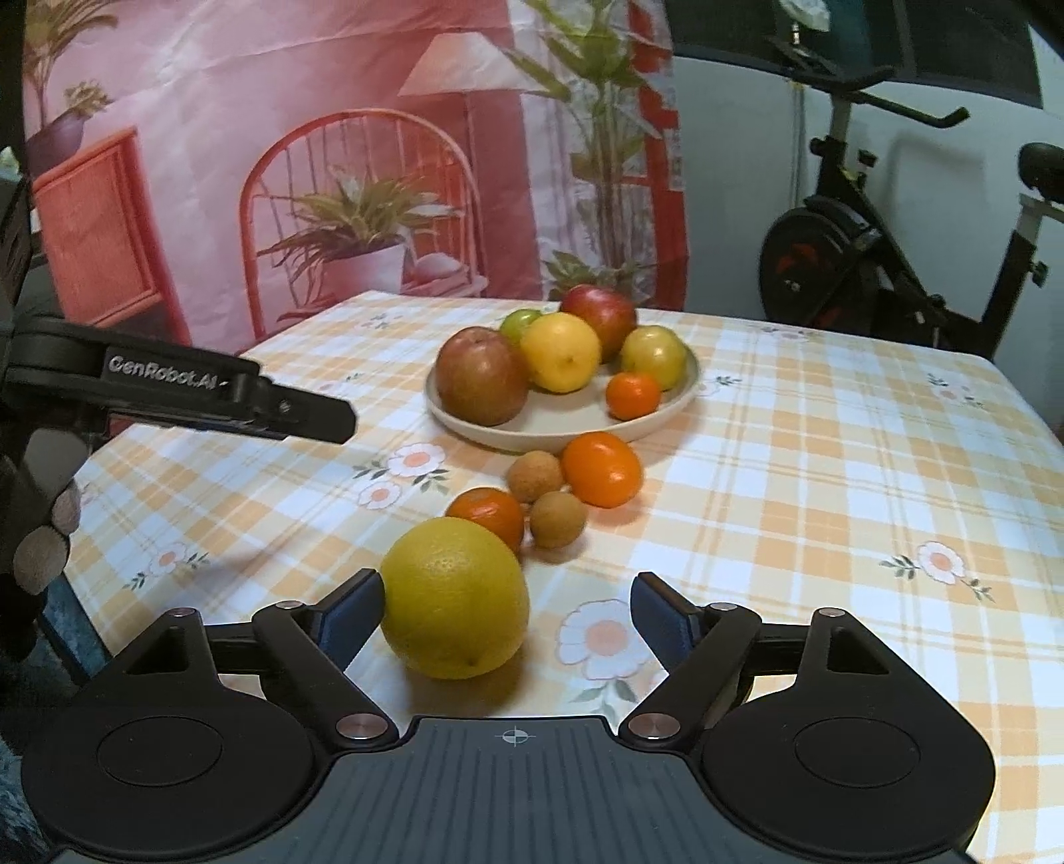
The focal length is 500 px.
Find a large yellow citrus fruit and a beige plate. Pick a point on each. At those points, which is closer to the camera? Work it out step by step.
Large yellow citrus fruit: pixel (456, 592), depth ~ 14.3 cm
Beige plate: pixel (559, 412), depth ~ 33.1 cm
Compare the depths: 14.3 < 33.1
Answer: large yellow citrus fruit
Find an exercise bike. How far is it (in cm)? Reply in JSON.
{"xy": [836, 271], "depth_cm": 100.7}
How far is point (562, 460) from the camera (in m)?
0.257
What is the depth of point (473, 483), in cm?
28.7
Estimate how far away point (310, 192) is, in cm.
65.6
